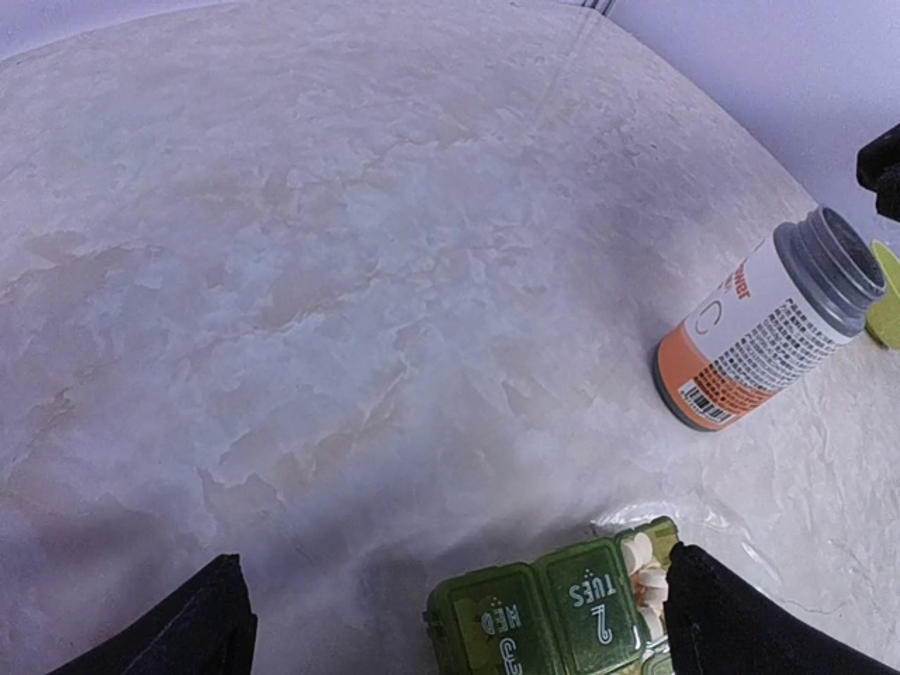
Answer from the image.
how much to move the arm left or right and up or down so it lines up with the bottle at (795, 301)
Translate 0.118 m to the right and 0.035 m up.

How far ahead of your fingertips is the bottle at (795, 301), counting only the way the gripper faces?
About 0.072 m.

